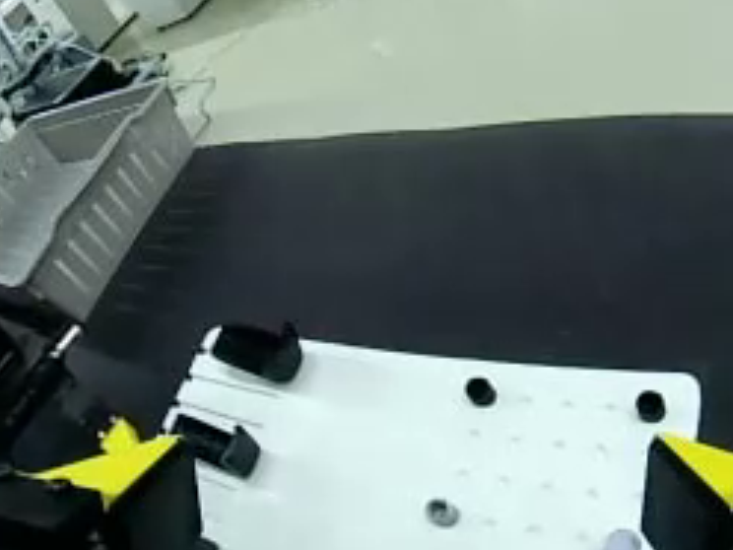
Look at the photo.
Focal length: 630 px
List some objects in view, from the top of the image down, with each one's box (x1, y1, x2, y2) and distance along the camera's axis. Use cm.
- black plastic clip: [210, 322, 304, 384]; 32.8 cm
- black plastic clip: [168, 411, 260, 479]; 28.8 cm

